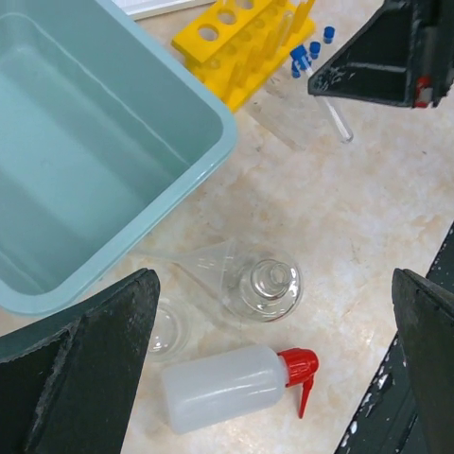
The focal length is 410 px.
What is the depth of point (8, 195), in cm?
39.5
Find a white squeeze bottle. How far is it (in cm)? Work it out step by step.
Location: (226, 385)
Edges: (166, 396), (313, 376)
Span in the image = √((313 - 166)² + (396 - 376)²) = 148 px
Actual span ≈ 14.1 cm
Depth = focal length × actual span / span in the image = 410 × 14.1 / 148 = 39.1 cm
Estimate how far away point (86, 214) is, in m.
0.412
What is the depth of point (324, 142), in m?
0.530
